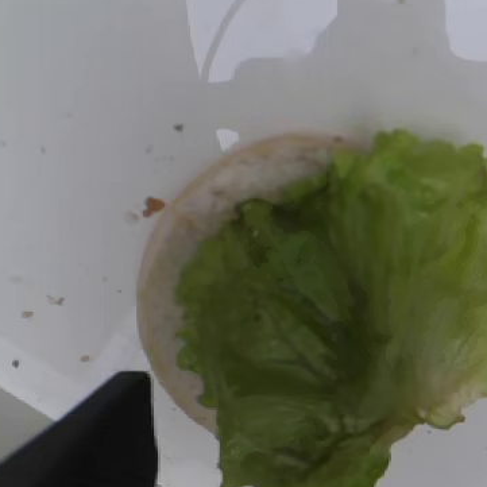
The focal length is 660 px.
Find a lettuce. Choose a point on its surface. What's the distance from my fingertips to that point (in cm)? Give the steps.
Where the fingertips would meet: pixel (329, 424), depth ≈ 11.9 cm
Lettuce: pixel (358, 306), depth ≈ 14.1 cm
Ahead = object depth - fingertip depth = 14.1 - 11.9 = 2.2 cm
Right of the fingertips ≈ 0.6 cm
Down from the fingertips ≈ -1.9 cm
Straight-line distance = √(ahead² + right² + down²) = √(2.2² + 0.6² + (-1.9)²) = 3.0 cm
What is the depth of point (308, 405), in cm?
14.6
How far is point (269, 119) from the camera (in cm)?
15.9
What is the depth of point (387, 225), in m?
0.137
